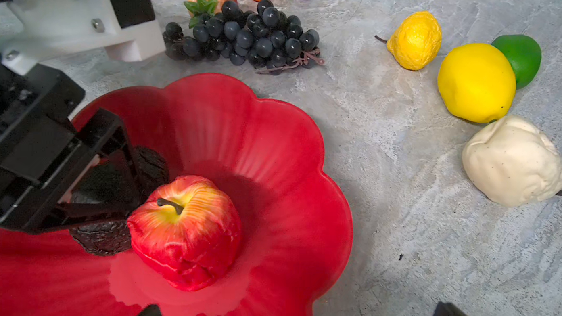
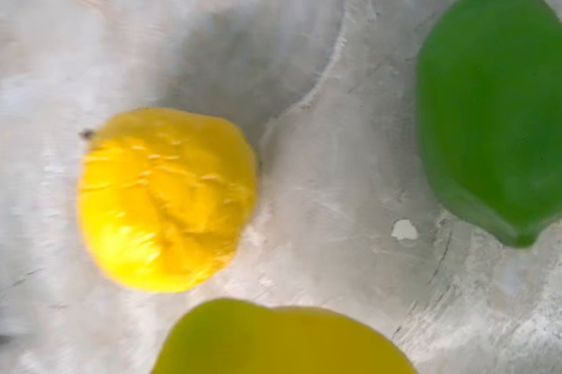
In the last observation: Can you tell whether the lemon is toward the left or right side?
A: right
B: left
B

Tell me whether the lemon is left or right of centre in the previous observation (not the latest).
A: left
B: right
B

